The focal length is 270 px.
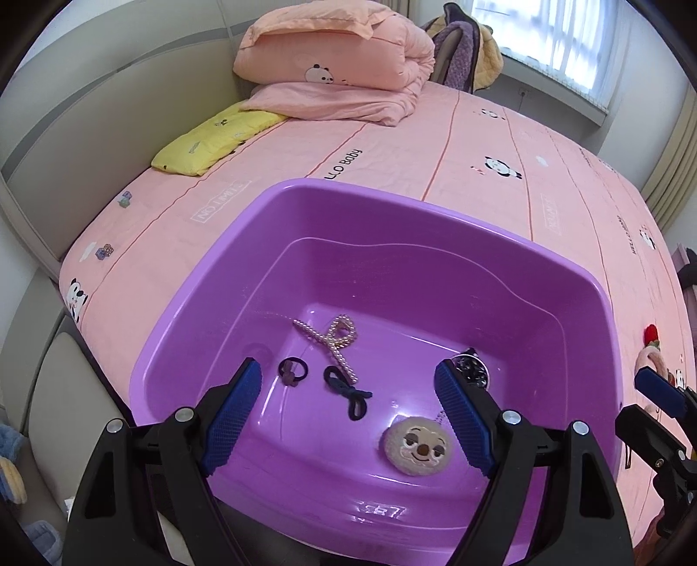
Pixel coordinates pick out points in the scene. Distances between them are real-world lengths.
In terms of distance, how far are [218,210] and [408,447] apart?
1.717 ft

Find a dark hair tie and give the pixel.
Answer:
(293, 370)

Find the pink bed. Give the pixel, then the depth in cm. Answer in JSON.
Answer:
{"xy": [523, 144], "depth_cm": 74.9}

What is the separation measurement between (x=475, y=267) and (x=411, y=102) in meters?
0.839

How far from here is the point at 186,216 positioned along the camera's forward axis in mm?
475

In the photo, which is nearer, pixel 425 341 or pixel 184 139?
pixel 425 341

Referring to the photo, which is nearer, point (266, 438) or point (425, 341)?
point (266, 438)

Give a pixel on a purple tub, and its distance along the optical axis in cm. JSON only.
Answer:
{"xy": [436, 218], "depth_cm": 22.2}

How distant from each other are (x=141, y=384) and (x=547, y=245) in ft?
2.217

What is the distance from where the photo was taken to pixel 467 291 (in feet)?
0.882

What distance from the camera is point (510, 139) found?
75.7cm

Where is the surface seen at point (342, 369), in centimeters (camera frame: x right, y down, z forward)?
(-0.8, 9.7, 32.3)

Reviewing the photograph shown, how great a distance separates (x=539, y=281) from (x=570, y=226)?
1.647 feet

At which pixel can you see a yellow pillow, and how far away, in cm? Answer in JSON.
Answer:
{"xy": [218, 139], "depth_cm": 60.2}

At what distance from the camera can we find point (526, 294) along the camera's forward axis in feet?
0.780

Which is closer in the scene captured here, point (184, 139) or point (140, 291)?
point (140, 291)

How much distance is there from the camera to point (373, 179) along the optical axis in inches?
21.48

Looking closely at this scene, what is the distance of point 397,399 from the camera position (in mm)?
303

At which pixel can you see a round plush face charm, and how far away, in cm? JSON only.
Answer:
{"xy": [417, 445], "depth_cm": 23.5}

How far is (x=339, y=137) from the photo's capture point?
65.8cm

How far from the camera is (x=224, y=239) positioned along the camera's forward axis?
0.192 metres

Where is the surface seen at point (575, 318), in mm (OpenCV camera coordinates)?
(239, 29, 205)

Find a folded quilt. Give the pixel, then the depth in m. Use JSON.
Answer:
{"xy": [340, 74], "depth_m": 0.620}
